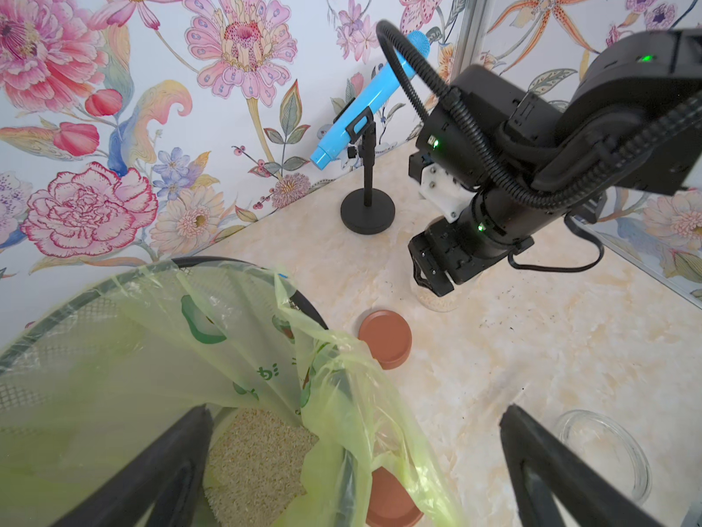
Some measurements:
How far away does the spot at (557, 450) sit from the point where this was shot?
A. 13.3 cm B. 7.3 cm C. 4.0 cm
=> B. 7.3 cm
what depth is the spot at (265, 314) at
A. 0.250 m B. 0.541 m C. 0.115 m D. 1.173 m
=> A. 0.250 m
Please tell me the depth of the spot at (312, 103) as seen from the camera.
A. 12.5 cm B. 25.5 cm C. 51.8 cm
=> C. 51.8 cm
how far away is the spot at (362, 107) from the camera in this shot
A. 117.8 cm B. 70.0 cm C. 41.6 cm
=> C. 41.6 cm
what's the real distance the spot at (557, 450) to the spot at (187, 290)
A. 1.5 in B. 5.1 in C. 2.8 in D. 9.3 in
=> D. 9.3 in
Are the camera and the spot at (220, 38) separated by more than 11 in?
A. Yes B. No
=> A. Yes
